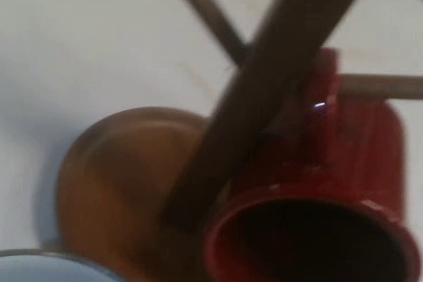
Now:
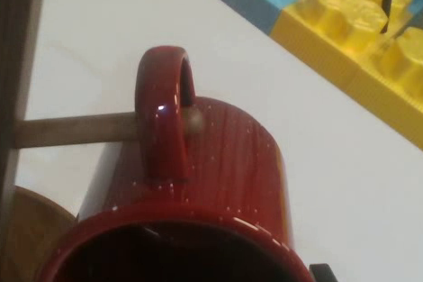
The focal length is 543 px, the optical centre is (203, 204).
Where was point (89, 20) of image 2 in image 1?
out of view
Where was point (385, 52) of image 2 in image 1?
out of view
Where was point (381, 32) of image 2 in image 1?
out of view
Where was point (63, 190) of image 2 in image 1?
hidden
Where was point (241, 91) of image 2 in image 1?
[395, 57]
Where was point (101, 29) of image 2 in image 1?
out of view
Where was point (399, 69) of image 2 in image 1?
out of view
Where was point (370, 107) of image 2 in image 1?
out of view
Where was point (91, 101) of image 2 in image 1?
hidden
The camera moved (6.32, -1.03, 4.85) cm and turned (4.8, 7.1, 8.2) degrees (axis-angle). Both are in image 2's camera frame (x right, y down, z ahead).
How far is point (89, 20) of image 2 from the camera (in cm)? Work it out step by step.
In image 1: out of view, so can't triangulate
Depth ≈ 49.0 cm
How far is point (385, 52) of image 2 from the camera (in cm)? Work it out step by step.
In image 1: out of view, so can't triangulate
Depth ≈ 84.5 cm
